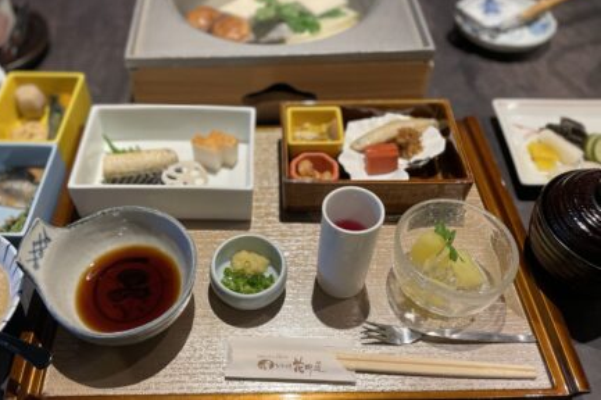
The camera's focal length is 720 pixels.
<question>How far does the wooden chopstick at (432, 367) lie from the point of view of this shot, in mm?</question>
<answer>around 516 millimetres</answer>
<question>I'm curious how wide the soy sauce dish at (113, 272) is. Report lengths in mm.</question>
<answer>around 134 millimetres</answer>
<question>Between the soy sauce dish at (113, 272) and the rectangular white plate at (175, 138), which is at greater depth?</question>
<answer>the rectangular white plate</answer>
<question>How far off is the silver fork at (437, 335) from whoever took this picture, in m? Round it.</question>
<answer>around 0.53 metres</answer>
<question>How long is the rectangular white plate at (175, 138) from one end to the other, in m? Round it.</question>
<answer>around 0.16 metres</answer>
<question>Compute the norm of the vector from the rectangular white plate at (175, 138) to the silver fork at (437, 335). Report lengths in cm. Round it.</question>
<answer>around 31 centimetres</answer>
